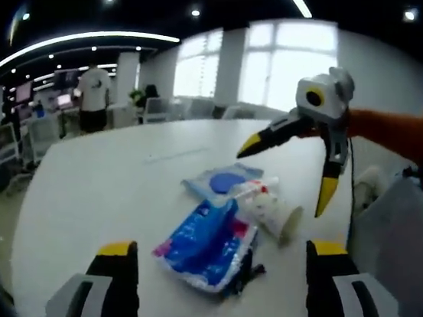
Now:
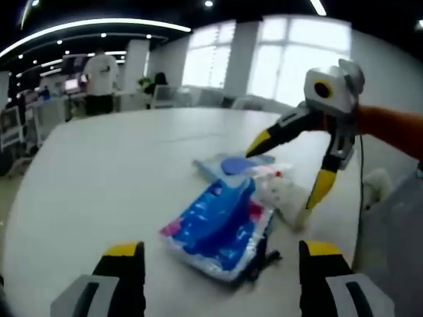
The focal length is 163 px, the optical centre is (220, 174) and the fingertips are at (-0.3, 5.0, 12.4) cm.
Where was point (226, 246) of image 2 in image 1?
[213, 262]
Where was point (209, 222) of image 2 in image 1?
[197, 241]
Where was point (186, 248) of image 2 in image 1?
[175, 267]
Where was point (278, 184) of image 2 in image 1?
[264, 200]
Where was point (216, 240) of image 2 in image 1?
[203, 257]
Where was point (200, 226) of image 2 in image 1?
[188, 245]
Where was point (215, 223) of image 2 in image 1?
[202, 242]
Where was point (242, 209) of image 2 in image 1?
[227, 228]
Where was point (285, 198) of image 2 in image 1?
[270, 213]
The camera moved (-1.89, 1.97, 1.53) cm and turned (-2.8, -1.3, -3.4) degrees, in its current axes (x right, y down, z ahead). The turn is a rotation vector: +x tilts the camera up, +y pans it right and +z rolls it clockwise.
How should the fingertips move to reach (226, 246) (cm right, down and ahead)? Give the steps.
Match in image 1: (213, 262)
Lens distortion: too large to triangulate
Depth by eye ≈ 17.4 cm
Right of the camera ≈ 0.7 cm
Down from the camera ≈ 8.2 cm
Offset = (right, down, depth) - fingertips = (0.7, 8.2, 17.4) - (-0.3, 5.0, 12.4) = (1.0, 3.2, 5.0) cm
Would the fingertips close on that exact spot? no
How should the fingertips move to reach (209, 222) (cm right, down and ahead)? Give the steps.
Match in image 1: (197, 241)
Lens distortion: too large to triangulate
Depth by eye ≈ 17.9 cm
Right of the camera = (x - centre x) * depth / focal length = (209 - 220) * 17.9 / 163 = -1.2 cm
Down from the camera = (y - centre y) * depth / focal length = (222 - 174) * 17.9 / 163 = 5.3 cm
Offset = (right, down, depth) - fingertips = (-1.2, 5.3, 17.9) - (-0.3, 5.0, 12.4) = (-0.9, 0.3, 5.5) cm
Would the fingertips close on that exact spot? no
